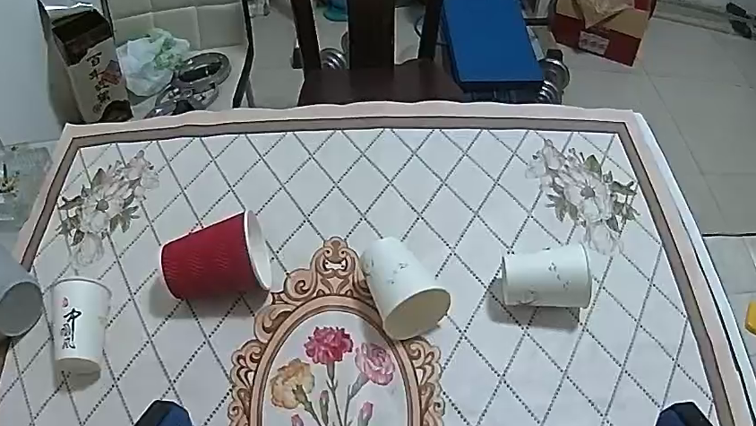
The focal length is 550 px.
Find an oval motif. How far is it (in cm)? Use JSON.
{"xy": [335, 421], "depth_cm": 50.8}
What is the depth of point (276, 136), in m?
0.73
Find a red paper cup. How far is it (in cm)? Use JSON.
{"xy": [226, 256], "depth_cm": 52.8}
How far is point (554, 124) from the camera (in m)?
0.78
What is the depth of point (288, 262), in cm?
61.3
